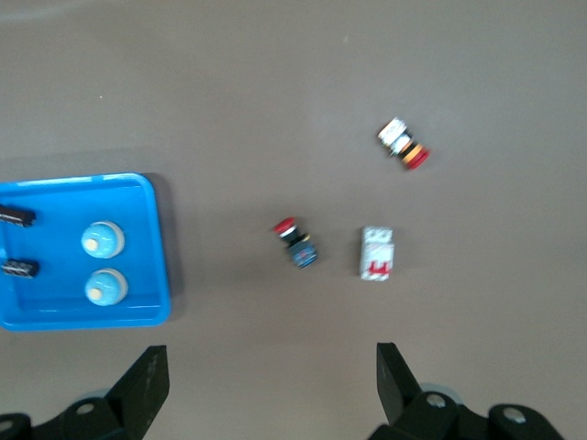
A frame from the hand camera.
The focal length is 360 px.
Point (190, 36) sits 55.1 cm from the camera.
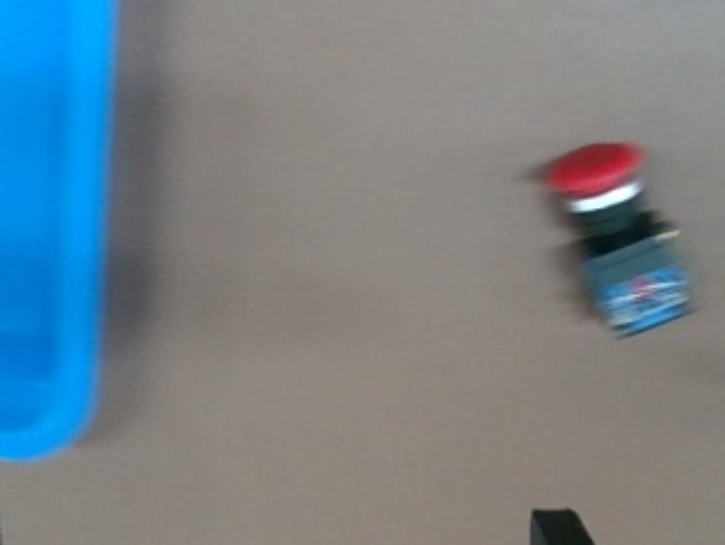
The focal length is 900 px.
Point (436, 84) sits 38.9 cm from the camera.
